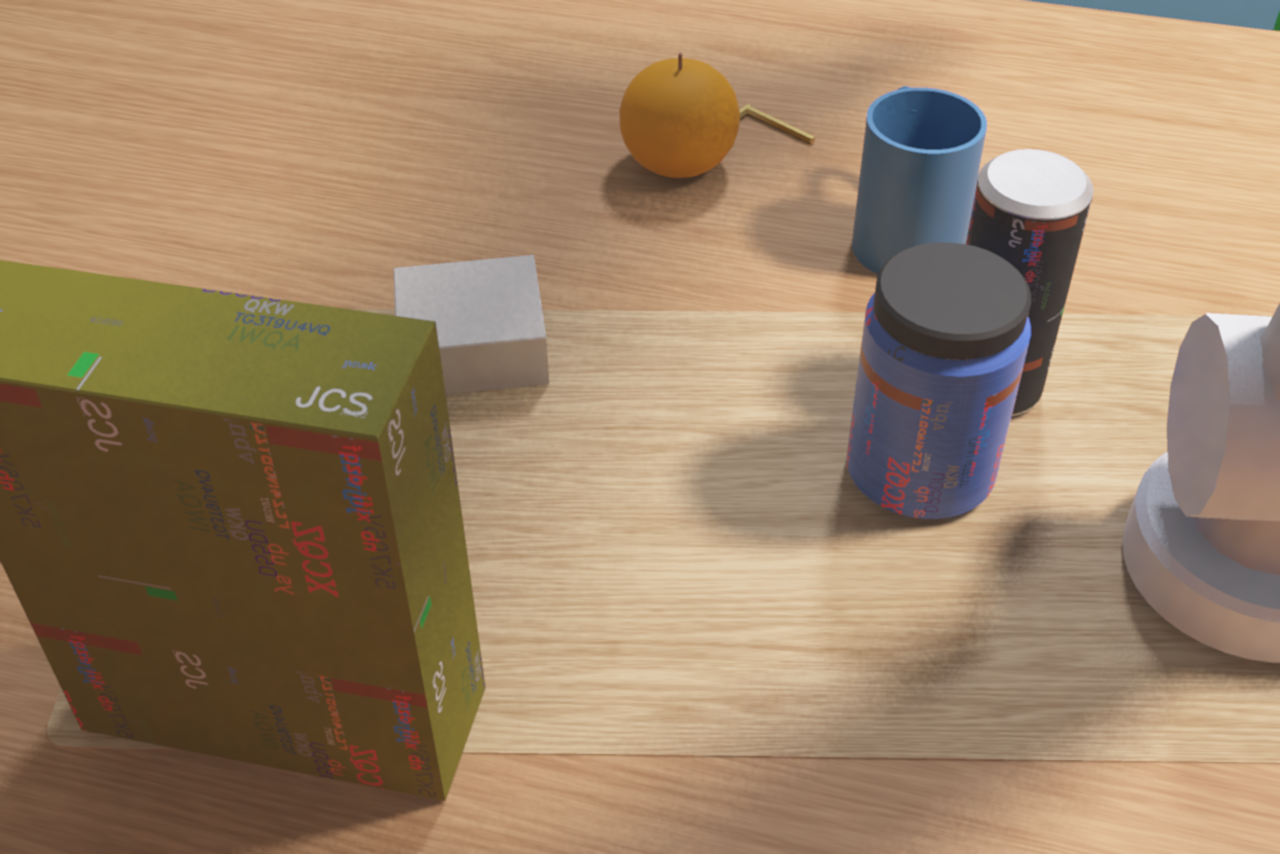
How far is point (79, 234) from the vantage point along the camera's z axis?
88.2 centimetres

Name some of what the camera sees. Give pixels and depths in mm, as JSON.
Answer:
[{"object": "box", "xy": [239, 524], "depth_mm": 503}, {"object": "mug", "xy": [914, 179], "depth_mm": 796}]

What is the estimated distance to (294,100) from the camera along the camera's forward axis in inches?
38.79

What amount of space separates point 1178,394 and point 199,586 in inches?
16.61

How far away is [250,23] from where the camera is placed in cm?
105.8

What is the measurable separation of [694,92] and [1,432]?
0.491 metres

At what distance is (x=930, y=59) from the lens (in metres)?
1.017

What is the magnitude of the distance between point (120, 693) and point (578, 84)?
54.9cm

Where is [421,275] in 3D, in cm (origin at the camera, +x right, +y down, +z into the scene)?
(-11.8, -8.2, 79.7)

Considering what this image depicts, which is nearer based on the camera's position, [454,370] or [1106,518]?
[1106,518]

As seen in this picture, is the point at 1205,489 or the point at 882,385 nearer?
the point at 1205,489

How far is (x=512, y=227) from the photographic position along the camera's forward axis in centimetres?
88.4

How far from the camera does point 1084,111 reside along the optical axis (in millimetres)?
969

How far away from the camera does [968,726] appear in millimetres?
629

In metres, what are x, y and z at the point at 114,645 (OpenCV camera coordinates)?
(-0.205, 0.085, 0.576)

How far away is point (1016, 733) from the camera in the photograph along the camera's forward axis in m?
0.626

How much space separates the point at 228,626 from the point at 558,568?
0.185 meters

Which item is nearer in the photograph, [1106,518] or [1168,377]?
[1106,518]
